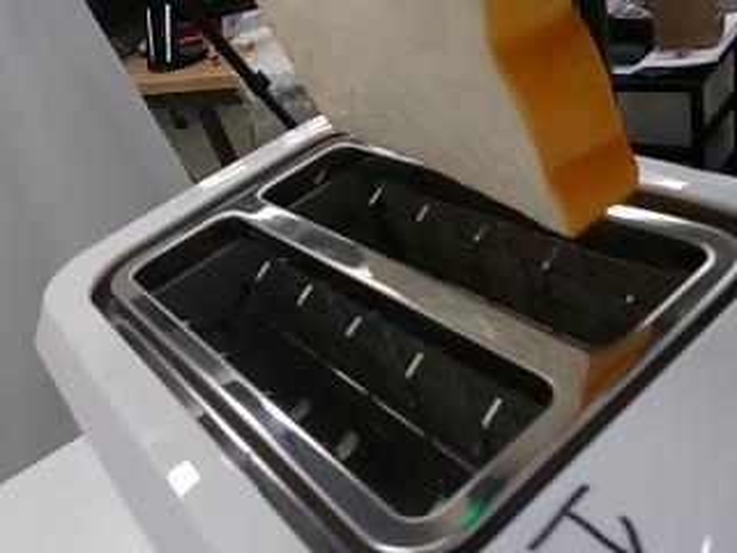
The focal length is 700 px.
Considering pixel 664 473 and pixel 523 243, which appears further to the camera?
pixel 523 243

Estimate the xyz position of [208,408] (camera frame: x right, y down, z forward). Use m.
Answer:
(-0.035, 0.029, 0.152)

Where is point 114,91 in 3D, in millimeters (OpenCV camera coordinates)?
(-470, -339, 1287)

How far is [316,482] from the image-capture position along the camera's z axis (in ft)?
0.416

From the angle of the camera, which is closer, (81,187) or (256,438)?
(256,438)

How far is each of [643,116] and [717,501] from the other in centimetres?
190.0

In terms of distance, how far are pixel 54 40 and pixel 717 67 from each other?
1423 millimetres

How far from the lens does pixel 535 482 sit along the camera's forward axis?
0.371 feet

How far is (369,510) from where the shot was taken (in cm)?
11.9

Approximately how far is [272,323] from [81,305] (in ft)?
0.200

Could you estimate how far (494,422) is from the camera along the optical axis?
0.149 m

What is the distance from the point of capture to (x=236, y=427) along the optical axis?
0.144 m

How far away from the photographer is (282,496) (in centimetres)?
12.6

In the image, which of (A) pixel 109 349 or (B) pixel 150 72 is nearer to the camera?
(A) pixel 109 349

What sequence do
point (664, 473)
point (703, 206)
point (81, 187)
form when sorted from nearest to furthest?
point (664, 473)
point (703, 206)
point (81, 187)

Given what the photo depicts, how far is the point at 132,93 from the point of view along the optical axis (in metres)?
1.321

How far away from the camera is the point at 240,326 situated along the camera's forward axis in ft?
0.783

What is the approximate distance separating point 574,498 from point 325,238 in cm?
11.1

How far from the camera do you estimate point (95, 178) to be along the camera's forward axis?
1247mm

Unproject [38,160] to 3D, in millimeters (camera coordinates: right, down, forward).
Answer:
(-547, -191, 1156)

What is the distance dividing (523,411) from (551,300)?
0.197 feet

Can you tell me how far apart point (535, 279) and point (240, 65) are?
118.5 cm

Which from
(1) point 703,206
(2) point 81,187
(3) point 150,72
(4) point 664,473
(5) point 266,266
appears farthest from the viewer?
(3) point 150,72
